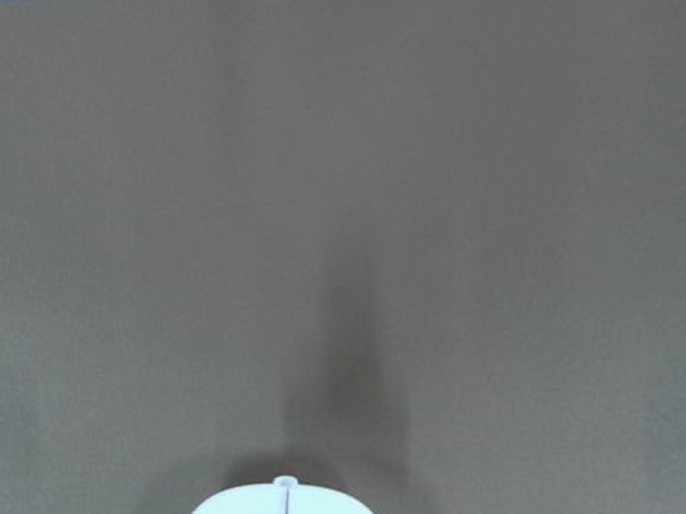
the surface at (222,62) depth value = 17.3 cm
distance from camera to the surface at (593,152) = 18.0 cm
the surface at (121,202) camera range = 17.9 cm
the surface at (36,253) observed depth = 18.1 cm
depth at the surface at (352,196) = 18.0 cm
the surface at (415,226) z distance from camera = 18.2 cm
